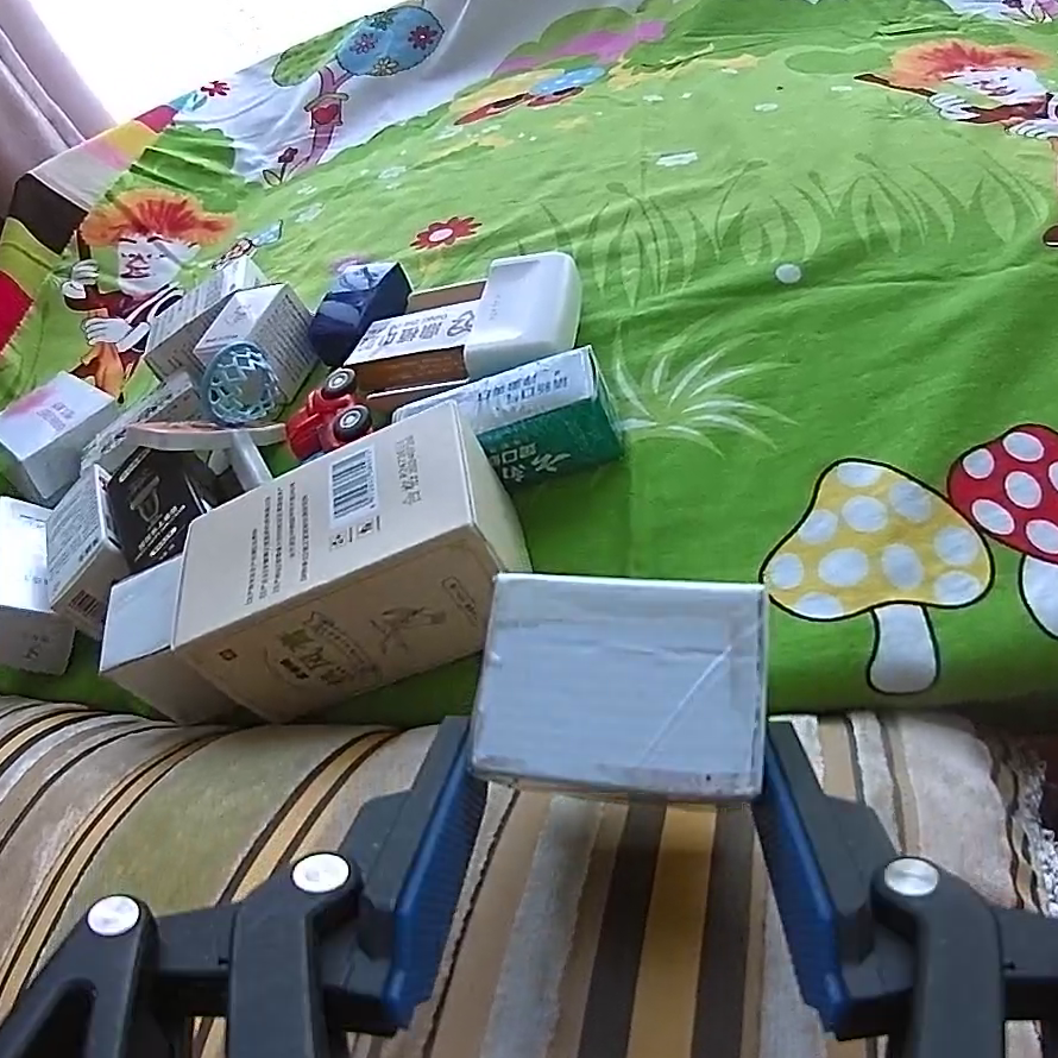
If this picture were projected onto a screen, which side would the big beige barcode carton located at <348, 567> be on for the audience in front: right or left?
Left
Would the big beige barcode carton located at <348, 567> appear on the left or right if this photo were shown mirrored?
Right
